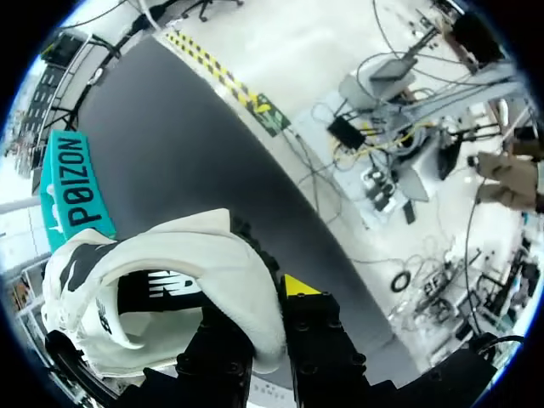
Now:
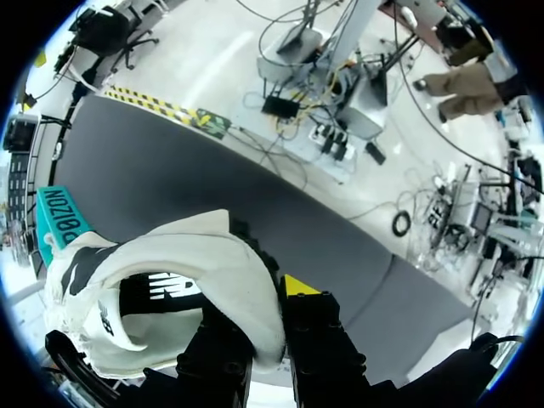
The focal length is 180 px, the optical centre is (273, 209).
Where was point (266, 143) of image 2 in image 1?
[317, 162]
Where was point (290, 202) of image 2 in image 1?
[349, 287]
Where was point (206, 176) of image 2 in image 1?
[283, 235]
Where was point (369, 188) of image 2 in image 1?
[389, 241]
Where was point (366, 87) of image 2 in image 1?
[433, 153]
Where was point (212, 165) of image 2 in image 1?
[295, 227]
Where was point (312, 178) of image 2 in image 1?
[345, 214]
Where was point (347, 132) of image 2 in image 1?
[396, 185]
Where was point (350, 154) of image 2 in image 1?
[390, 207]
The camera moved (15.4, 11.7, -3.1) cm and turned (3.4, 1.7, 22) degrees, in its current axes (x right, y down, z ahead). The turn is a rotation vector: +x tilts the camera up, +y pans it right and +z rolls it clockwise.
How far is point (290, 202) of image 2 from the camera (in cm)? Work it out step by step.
Same point in image 1: (349, 287)
Lens distortion: too large to triangulate
Depth ≈ 32.6 cm
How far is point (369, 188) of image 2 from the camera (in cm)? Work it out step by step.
Same point in image 1: (389, 241)
Lens distortion: too large to triangulate
Depth ≈ 106.3 cm
